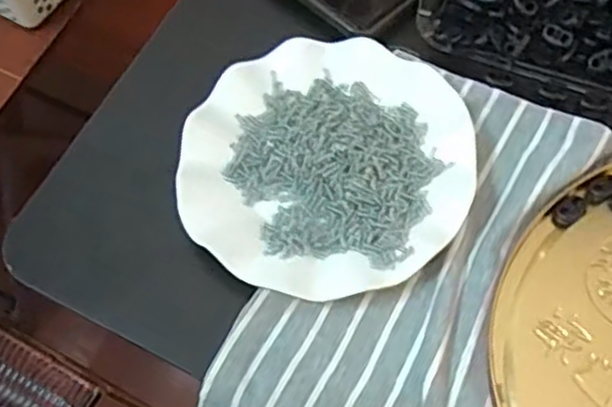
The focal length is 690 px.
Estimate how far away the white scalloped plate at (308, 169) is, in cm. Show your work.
Edges: (174, 174), (477, 173)
True size ≈ 19.3 cm
Size in pixels = √((477 - 174)² + (174 - 173)²) = 303 px
Distance from the camera = focal length × true size / size in pixels = 690 × 19.3 / 303 = 44.0 cm
